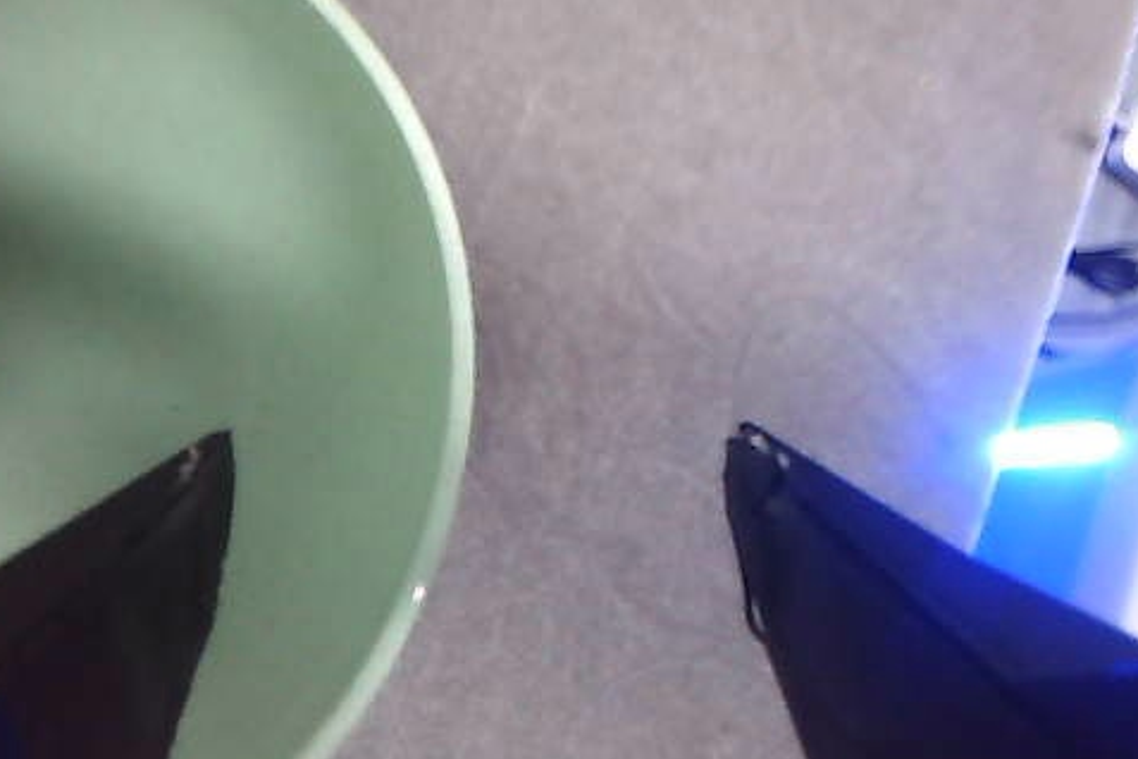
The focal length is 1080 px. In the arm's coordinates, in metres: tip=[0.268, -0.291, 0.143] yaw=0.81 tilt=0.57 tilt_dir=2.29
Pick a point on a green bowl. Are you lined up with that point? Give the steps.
Green bowl: pixel (39, 292)
Going straight down, the gripper lands at: (471, 467)
Error right in the image ≈ -0.091 m
Error up in the image ≈ 0.039 m
Image right, in the arm's axes = (cos(yaw), sin(yaw)) = (cos(0.81), sin(0.81)) = (0.689, 0.724)
Image up, in the arm's axes = (-sin(yaw), cos(yaw)) = (-0.724, 0.689)
Move = error right * image right + error up * image up = -0.091 * (0.689, 0.724) + 0.039 * (-0.724, 0.689) = (-0.091, -0.039) m
New position = tip + move = (0.268, -0.291) + (-0.091, -0.039) = (0.177, -0.330) m
Distance to move = sqrt((-0.091)^2 + (-0.039)^2) = 0.099 m
Lined up (within 0.02 m)? 0.099 >= 0.02, so no
